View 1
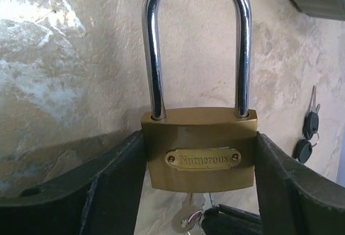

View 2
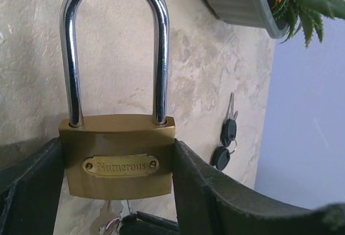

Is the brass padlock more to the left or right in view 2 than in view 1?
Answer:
Left
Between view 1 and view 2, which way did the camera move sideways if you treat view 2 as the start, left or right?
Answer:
Left
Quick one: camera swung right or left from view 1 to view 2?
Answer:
Right
